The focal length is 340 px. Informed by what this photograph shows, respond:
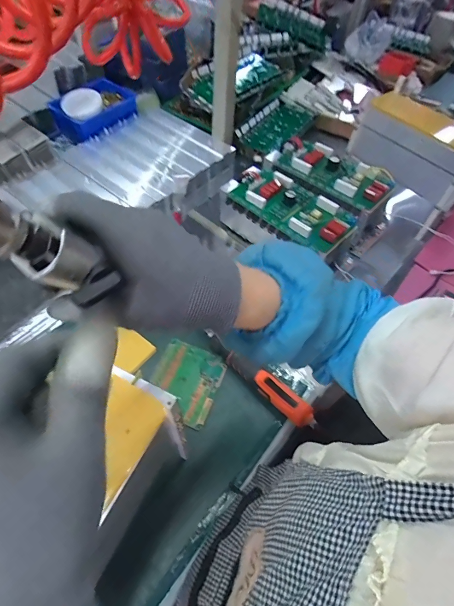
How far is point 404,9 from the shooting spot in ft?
5.338

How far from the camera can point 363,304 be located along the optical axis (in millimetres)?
339

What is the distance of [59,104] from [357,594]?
110.4cm

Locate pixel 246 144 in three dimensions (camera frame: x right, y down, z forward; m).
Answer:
(0.058, -0.466, 1.005)

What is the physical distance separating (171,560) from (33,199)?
0.757 meters

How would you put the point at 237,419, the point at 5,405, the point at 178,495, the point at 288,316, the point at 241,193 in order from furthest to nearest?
the point at 241,193, the point at 237,419, the point at 178,495, the point at 288,316, the point at 5,405

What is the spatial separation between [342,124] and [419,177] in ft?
1.233

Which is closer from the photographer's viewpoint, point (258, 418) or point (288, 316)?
point (288, 316)

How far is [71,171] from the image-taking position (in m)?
0.813

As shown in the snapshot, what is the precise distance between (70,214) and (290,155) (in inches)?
28.77

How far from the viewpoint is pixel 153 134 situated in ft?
2.992

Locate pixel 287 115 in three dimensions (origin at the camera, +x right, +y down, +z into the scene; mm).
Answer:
(194, -607, 1106)

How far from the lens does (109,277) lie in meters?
0.195

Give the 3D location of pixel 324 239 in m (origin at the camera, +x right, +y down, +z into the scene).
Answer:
(0.195, -0.127, 0.684)

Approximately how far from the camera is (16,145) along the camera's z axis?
776mm

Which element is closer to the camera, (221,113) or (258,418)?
(258,418)

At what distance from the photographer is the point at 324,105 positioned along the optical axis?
113.6 cm

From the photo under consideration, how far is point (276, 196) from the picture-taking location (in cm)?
74.1

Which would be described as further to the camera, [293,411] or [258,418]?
[258,418]

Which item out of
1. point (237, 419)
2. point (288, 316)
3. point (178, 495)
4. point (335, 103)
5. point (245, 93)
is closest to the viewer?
point (288, 316)

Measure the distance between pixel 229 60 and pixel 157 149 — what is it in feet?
0.860

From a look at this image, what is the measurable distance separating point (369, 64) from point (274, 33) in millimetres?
409

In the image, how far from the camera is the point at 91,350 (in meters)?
0.151
